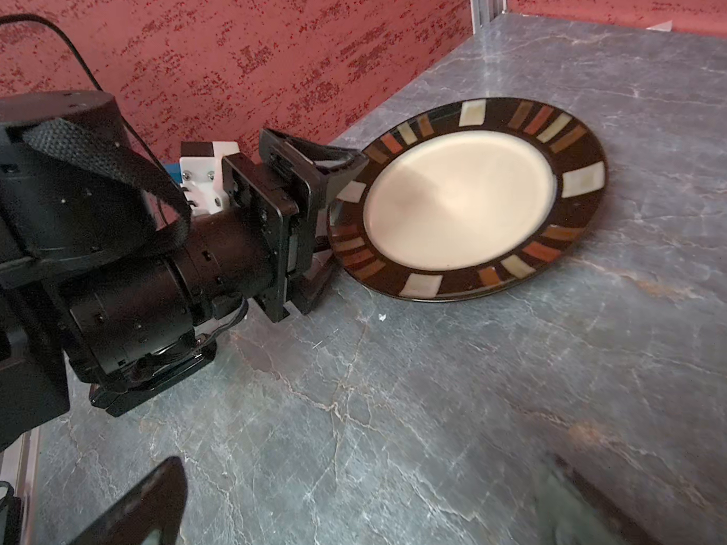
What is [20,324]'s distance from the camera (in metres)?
0.146

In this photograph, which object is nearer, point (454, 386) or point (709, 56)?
point (454, 386)

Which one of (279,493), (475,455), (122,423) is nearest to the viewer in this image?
(475,455)

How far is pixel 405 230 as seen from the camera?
308 mm

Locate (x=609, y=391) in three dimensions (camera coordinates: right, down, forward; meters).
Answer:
(0.138, 0.063, 0.203)

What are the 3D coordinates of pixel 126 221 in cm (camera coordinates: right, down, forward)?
(-10.7, -2.1, 15.8)

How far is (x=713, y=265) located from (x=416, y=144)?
244 mm

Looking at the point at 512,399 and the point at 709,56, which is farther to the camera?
the point at 709,56

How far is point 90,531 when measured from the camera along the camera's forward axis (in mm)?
69

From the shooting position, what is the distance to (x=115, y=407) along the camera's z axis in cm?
30.5

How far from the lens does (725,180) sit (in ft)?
0.829

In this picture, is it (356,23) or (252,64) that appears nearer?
(252,64)

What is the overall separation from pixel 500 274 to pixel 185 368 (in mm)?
269

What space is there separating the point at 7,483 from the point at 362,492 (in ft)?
1.040

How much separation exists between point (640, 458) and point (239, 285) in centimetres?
23.0

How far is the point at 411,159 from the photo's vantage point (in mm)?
358

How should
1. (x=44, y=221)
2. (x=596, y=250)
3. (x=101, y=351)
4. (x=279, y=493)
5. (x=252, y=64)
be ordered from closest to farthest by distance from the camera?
1. (x=44, y=221)
2. (x=101, y=351)
3. (x=279, y=493)
4. (x=596, y=250)
5. (x=252, y=64)

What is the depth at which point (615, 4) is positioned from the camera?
1.370 ft

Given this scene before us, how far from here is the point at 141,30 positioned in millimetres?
351

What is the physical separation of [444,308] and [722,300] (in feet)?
0.518

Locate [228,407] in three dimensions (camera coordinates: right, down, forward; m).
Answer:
(-0.108, 0.101, 0.281)

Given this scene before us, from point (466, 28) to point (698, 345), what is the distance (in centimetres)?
52.5

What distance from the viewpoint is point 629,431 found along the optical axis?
19.0 cm
